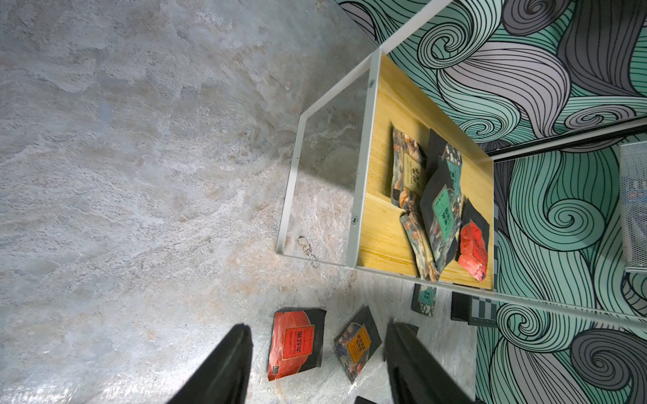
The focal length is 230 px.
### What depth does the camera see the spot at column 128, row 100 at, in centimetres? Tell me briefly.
In camera coordinates, the spot at column 128, row 100 has a depth of 23.6 cm.

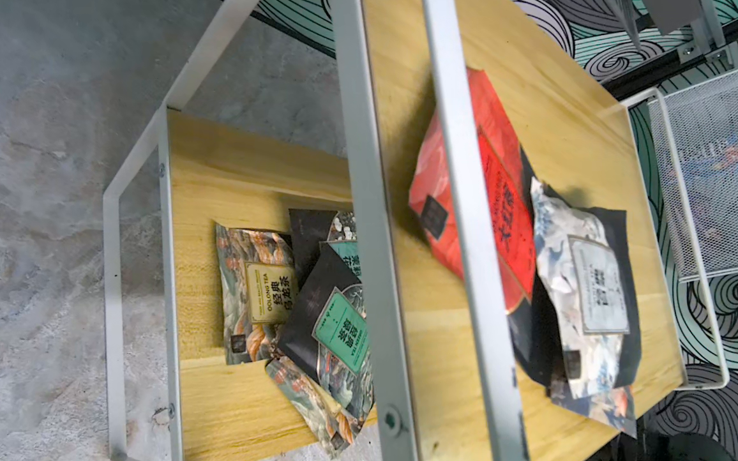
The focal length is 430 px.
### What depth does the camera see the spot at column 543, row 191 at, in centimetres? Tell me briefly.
In camera coordinates, the spot at column 543, row 191 has a depth of 18.7 cm.

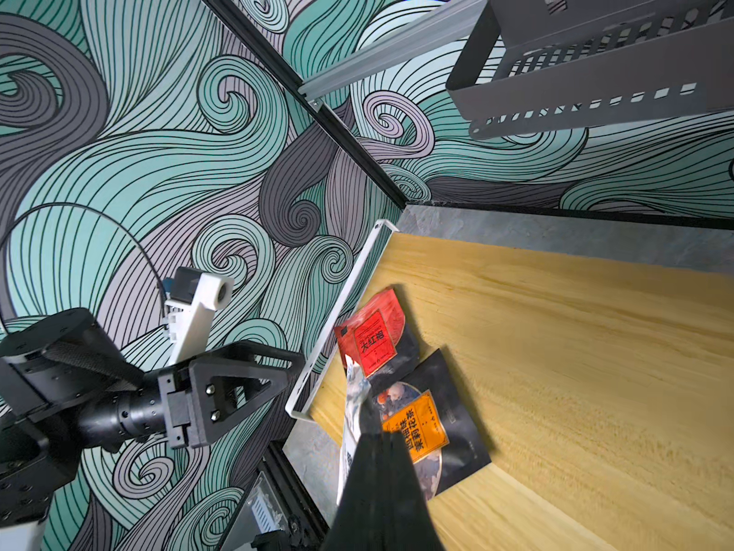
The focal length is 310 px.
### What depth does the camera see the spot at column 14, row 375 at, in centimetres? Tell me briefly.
In camera coordinates, the spot at column 14, row 375 has a depth of 25.0 cm.

